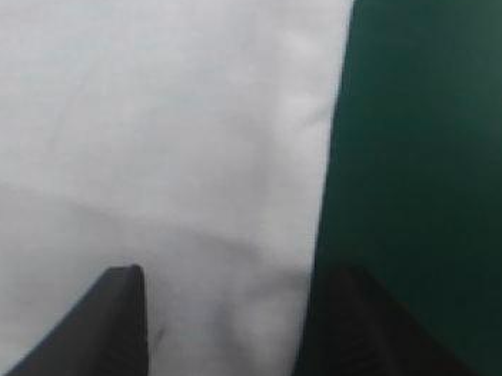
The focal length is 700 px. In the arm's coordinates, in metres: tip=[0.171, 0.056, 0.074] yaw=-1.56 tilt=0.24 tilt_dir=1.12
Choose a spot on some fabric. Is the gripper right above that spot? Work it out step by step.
Fabric: at (56, 50)
Spot straight below the gripper: (233, 313)
Error right in the picture ≈ -0.032 m
Error up in the picture ≈ 0.044 m
Picture right, in the arm's axes = (cos(yaw), sin(yaw)) = (cos(-1.56), sin(-1.56)) = (0.011, -1.000)
Picture up, in the arm's axes = (-sin(yaw), cos(yaw)) = (1.000, 0.011)
Move = error right * picture right + error up * picture up = -0.032 * (0.011, -1.000) + 0.044 * (1.000, 0.011) = (0.044, 0.032) m
Target = tip + move = (0.171, 0.056) + (0.044, 0.032) = (0.215, 0.088) m
Distance to move = sqrt(0.044^2 + 0.032^2) = 0.054 m
Lined up (within 0.02 m)? 0.054 >= 0.02, so no
